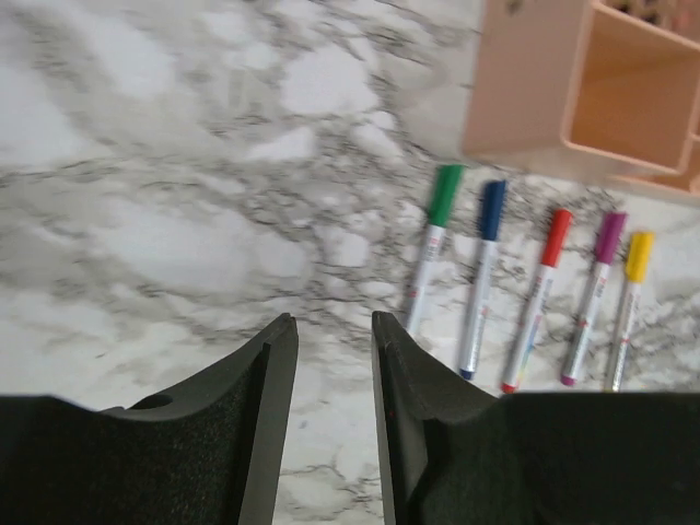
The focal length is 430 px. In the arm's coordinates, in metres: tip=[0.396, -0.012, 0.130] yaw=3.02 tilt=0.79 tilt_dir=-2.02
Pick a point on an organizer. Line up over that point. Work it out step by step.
Organizer: at (586, 92)
Spot straight below the gripper: (280, 274)
Offset right in the image ≈ 0.202 m
Offset up in the image ≈ 0.115 m
Image right, in the arm's axes = (cos(yaw), sin(yaw)) = (cos(3.02), sin(3.02)) = (-0.993, 0.121)
Image up, in the arm's axes = (-sin(yaw), cos(yaw)) = (-0.121, -0.993)
Move = offset right × image right + offset up × image up = 0.202 × (-0.993, 0.121) + 0.115 × (-0.121, -0.993) = (-0.215, -0.090) m
Goal = tip + move = (0.396, -0.012) + (-0.215, -0.090) = (0.181, -0.102) m
Distance to move = √((-0.215)² + (-0.090)²) = 0.233 m
Lined up before moving (within 0.02 m)? 0.233 ≥ 0.02, so no
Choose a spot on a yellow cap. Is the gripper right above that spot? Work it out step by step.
Yellow cap: at (640, 248)
Spot straight below the gripper: (280, 274)
Offset right in the image ≈ 0.282 m
Offset up in the image ≈ 0.008 m
Image right, in the arm's axes = (cos(yaw), sin(yaw)) = (cos(3.02), sin(3.02)) = (-0.993, 0.121)
Image up, in the arm's axes = (-sin(yaw), cos(yaw)) = (-0.121, -0.993)
Move = offset right × image right + offset up × image up = 0.282 × (-0.993, 0.121) + 0.008 × (-0.121, -0.993) = (-0.281, 0.026) m
Goal = tip + move = (0.396, -0.012) + (-0.281, 0.026) = (0.115, 0.014) m
Distance to move = √((-0.281)² + 0.026²) = 0.282 m
Lined up (within 0.02 m)? 0.282 ≥ 0.02, so no
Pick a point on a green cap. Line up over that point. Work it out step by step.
Green cap: at (448, 174)
Spot straight below the gripper: (280, 274)
Offset right in the image ≈ 0.106 m
Offset up in the image ≈ 0.060 m
Image right, in the arm's axes = (cos(yaw), sin(yaw)) = (cos(3.02), sin(3.02)) = (-0.993, 0.121)
Image up, in the arm's axes = (-sin(yaw), cos(yaw)) = (-0.121, -0.993)
Move = offset right × image right + offset up × image up = 0.106 × (-0.993, 0.121) + 0.060 × (-0.121, -0.993) = (-0.113, -0.047) m
Goal = tip + move = (0.396, -0.012) + (-0.113, -0.047) = (0.283, -0.059) m
Distance to move = √((-0.113)² + (-0.047)²) = 0.122 m
Lined up before moving (within 0.02 m)? 0.122 ≥ 0.02, so no
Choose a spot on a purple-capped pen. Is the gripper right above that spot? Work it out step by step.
Purple-capped pen: at (614, 223)
Spot straight below the gripper: (280, 274)
Offset right in the image ≈ 0.249 m
Offset up in the image ≈ 0.028 m
Image right, in the arm's axes = (cos(yaw), sin(yaw)) = (cos(3.02), sin(3.02)) = (-0.993, 0.121)
Image up, in the arm's axes = (-sin(yaw), cos(yaw)) = (-0.121, -0.993)
Move = offset right × image right + offset up × image up = 0.249 × (-0.993, 0.121) + 0.028 × (-0.121, -0.993) = (-0.251, 0.002) m
Goal = tip + move = (0.396, -0.012) + (-0.251, 0.002) = (0.145, -0.010) m
Distance to move = √((-0.251)² + 0.002²) = 0.251 m
Lined up (within 0.02 m)? 0.251 ≥ 0.02, so no
